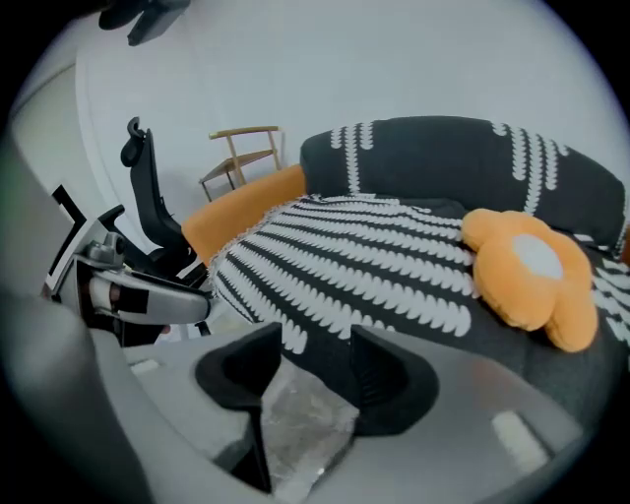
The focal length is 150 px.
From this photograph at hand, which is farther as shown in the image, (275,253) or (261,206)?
(261,206)

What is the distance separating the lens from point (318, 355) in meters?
0.184

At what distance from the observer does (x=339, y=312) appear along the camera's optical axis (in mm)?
212

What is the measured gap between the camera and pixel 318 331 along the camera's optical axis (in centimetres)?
20.4

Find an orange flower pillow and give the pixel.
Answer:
[532, 265]

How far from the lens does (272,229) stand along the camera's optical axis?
48.6cm

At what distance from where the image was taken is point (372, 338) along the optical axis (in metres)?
0.072

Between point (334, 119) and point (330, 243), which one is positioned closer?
point (330, 243)

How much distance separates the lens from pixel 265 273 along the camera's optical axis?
12.86 inches

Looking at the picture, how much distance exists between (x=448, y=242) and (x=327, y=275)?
25.2cm

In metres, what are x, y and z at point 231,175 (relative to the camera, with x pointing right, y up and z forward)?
(-0.691, 0.598, 1.053)

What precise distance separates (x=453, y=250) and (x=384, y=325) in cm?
19.9

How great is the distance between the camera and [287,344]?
0.209m

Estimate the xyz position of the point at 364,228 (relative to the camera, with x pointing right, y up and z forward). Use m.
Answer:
(0.114, 0.048, 0.346)

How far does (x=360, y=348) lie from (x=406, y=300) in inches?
5.99

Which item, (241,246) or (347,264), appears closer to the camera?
(347,264)

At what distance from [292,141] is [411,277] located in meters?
0.833

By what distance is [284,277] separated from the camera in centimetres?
30.0
